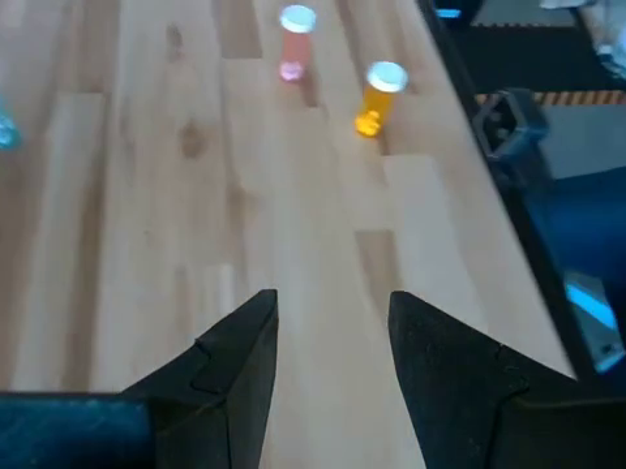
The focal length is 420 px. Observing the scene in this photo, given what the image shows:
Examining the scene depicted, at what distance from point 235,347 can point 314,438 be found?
0.213 metres

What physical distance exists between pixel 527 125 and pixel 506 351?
1.025 feet

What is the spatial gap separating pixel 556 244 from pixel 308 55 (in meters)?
0.266

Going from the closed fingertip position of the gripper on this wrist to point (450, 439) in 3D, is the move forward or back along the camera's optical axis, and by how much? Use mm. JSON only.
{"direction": "back", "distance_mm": 35}

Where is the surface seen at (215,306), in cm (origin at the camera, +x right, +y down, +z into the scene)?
(-6.6, 4.9, 28.4)

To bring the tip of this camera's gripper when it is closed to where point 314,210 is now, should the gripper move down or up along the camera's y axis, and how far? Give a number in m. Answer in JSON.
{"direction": "up", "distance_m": 0.039}

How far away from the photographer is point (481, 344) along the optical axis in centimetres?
7.6

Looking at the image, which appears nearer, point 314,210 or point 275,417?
point 275,417

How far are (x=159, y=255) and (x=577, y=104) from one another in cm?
203.3

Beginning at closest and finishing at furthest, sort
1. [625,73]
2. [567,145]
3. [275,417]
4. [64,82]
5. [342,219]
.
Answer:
[275,417], [342,219], [64,82], [567,145], [625,73]

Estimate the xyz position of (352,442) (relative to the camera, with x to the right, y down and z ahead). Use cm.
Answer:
(2.4, 12.8, 25.8)

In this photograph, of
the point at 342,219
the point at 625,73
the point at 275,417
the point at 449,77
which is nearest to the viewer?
the point at 275,417

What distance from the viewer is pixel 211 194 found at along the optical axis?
0.324 m

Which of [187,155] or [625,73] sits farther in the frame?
[625,73]

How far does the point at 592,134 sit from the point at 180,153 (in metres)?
1.906

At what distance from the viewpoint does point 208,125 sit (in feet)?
1.164

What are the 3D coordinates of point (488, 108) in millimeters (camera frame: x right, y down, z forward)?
(152, -109, 369)

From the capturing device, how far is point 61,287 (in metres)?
0.274

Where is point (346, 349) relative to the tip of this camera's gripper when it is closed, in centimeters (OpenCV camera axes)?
(1.5, 5.8, 17.5)

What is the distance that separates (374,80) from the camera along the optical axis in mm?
326

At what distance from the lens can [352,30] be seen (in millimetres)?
441

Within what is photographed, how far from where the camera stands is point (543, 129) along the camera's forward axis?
1.108 ft

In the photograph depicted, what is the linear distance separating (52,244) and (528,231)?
36.4 centimetres

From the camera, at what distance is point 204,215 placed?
1.033 ft

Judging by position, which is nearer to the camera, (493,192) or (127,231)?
(127,231)

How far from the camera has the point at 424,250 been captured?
330mm

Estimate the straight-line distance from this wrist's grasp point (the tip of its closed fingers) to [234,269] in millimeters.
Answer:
200
